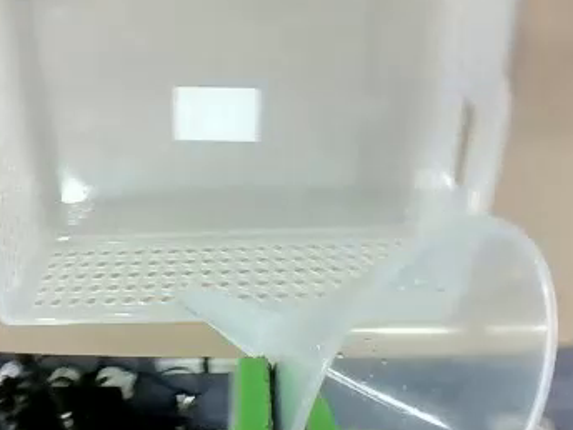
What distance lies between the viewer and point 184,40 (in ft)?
1.12

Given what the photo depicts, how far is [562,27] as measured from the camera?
34.2cm

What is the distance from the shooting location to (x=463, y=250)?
0.16 m

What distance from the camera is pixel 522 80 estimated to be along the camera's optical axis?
14.21 inches

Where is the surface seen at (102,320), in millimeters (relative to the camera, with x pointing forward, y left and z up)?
(351, 112, -64)

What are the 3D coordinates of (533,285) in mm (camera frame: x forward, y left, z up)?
(159, -70, -19)

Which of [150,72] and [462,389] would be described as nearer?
[462,389]

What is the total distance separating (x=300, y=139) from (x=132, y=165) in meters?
0.11

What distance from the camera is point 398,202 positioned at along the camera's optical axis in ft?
1.34

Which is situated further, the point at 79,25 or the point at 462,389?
the point at 79,25

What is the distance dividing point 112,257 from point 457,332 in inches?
11.18

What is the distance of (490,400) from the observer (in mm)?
168

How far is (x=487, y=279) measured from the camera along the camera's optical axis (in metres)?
0.16

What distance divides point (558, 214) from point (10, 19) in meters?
0.40

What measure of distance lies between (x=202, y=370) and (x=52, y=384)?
1.488ft

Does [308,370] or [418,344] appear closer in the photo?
[308,370]

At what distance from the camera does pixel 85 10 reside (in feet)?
1.07

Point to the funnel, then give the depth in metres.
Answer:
(438, 340), 0.171 metres
